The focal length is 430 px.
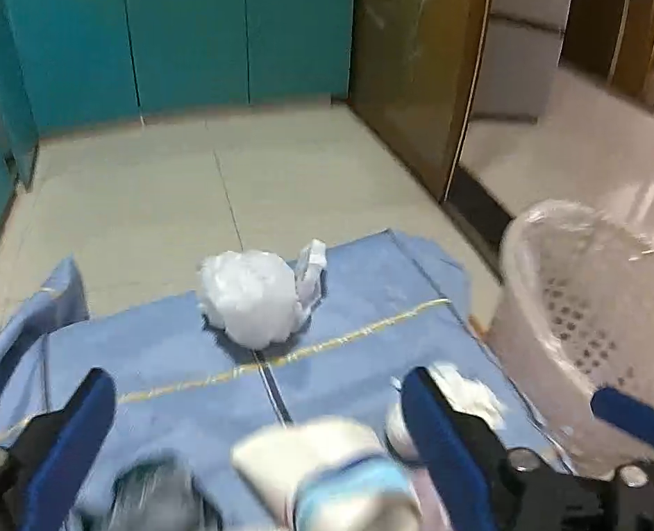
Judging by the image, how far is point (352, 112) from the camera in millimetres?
1686

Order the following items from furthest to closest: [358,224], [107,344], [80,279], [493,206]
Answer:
[493,206] > [358,224] > [80,279] > [107,344]

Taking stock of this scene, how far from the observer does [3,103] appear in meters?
0.927

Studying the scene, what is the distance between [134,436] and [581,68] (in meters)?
4.560

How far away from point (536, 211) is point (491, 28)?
1.513 meters

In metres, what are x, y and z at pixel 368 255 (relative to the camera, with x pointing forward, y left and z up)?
(0.383, -0.037, 0.009)

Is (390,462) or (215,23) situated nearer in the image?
(390,462)

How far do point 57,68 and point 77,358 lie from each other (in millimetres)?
1385

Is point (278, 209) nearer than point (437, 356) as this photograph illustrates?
No

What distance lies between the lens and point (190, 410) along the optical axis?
0.258 m

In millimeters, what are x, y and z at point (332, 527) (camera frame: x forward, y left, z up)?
(156, -7, -110)

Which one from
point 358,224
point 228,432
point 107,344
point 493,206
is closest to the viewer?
point 228,432

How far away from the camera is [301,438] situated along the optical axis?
8.62 inches

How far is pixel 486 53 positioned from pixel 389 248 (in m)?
1.579

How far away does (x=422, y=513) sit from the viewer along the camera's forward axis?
0.575ft

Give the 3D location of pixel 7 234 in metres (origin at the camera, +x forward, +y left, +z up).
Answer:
(0.963, 0.899, 0.090)

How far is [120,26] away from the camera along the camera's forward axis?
3.820 ft

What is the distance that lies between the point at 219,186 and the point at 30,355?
38.98 inches

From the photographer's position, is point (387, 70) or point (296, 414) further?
point (387, 70)

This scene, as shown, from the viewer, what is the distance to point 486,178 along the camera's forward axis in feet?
4.652

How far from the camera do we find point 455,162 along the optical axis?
3.810ft

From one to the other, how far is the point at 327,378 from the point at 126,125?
58.54 inches

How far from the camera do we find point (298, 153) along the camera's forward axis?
1.386 m
